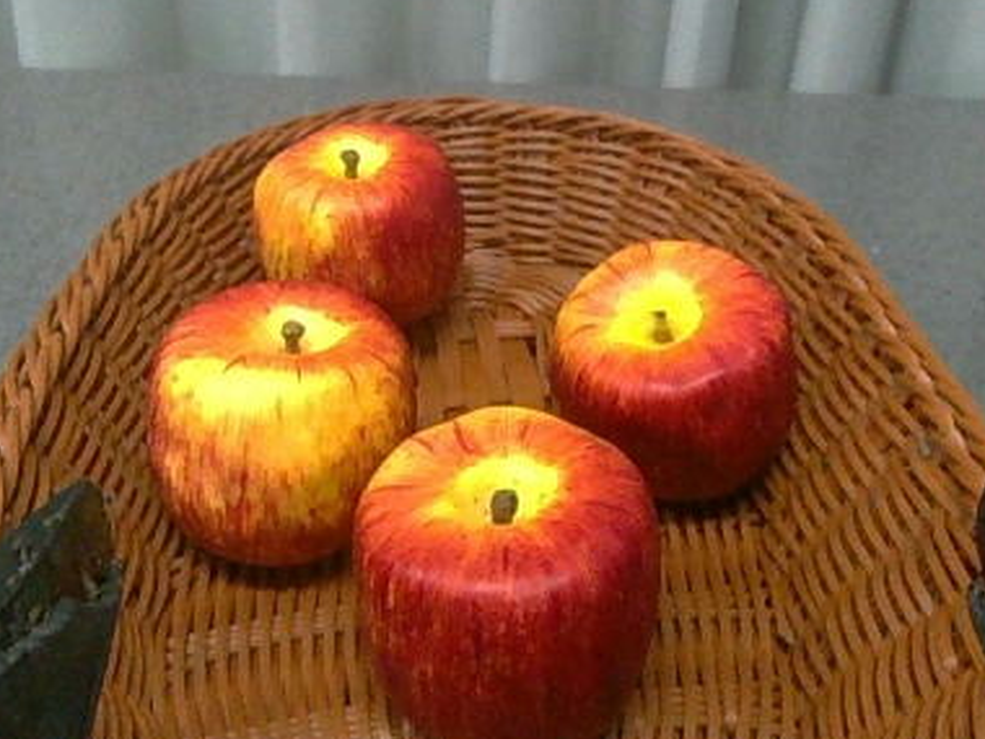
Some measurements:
### The basket at x=846, y=675 right of the gripper?
yes

### Determine the axial distance between the fingertips and the basket at x=846, y=675. Spell it out.
three inches

